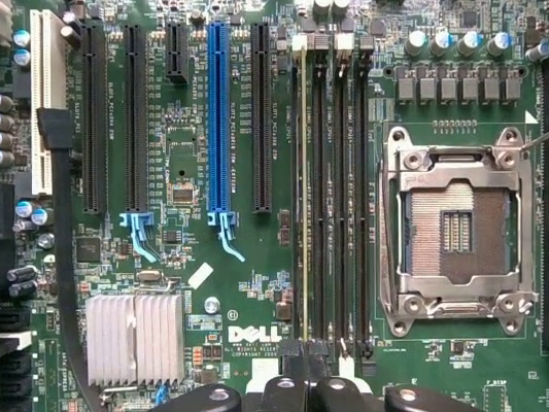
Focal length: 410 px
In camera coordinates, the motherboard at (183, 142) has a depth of 8 inches.
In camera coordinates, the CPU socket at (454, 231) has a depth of 8 inches.
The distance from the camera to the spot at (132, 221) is 7 inches.
